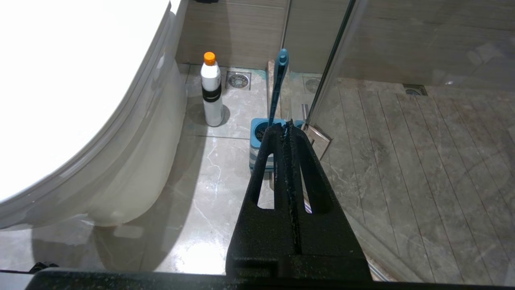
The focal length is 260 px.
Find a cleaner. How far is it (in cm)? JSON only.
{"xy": [210, 71], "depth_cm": 71.8}
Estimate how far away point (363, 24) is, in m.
0.32
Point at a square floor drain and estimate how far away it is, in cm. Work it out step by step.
Location: (238, 79)
Opposite edges: (226, 79), (250, 81)
Span in pixels = sqrt((250 - 226)^2 + (81 - 79)^2) = 24 px
True span: about 9.5 cm
Depth = focal length * true span / span in pixels = 260 * 9.5 / 24 = 102.9 cm
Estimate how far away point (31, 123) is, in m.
0.35
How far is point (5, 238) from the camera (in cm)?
65.8
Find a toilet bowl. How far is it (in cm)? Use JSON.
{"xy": [93, 90], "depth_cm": 38.6}
